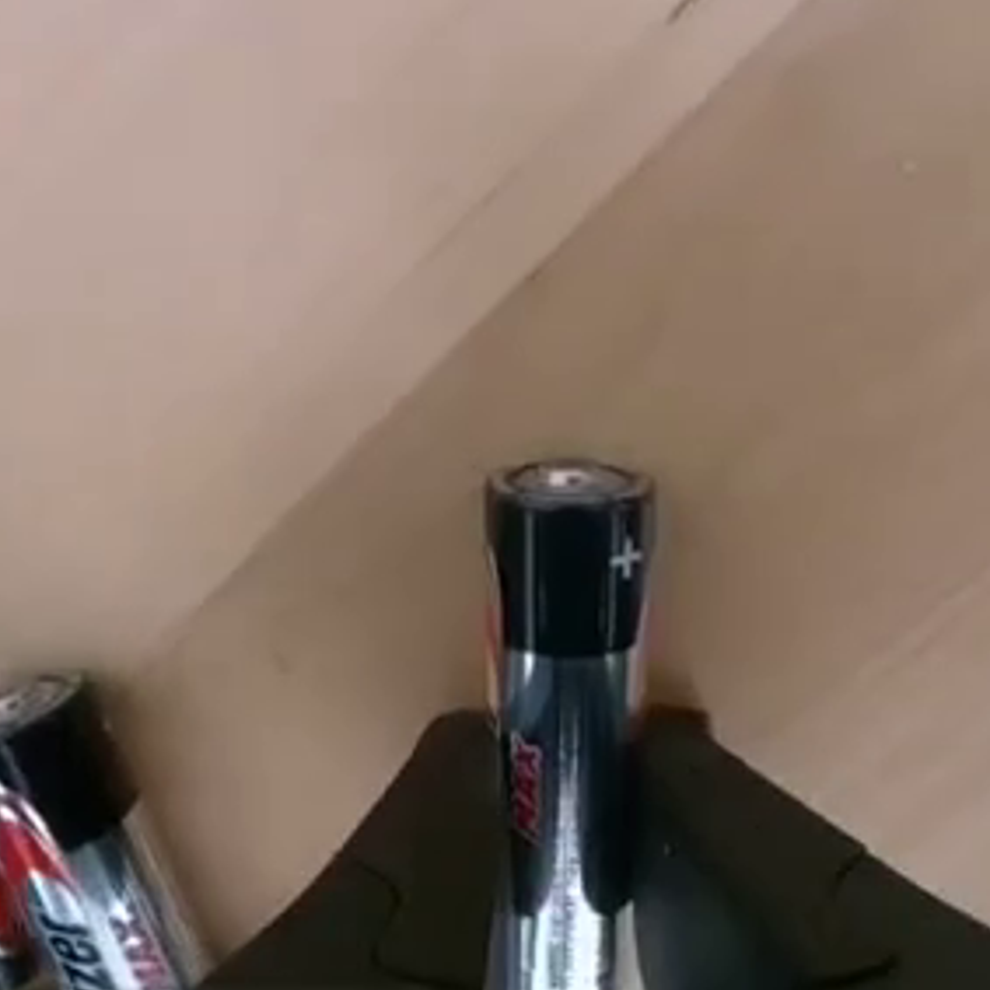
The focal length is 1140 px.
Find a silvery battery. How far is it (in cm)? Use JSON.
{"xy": [29, 739], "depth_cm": 9.3}
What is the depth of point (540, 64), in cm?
8.1
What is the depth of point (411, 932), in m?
0.06
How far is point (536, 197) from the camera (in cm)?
8.4
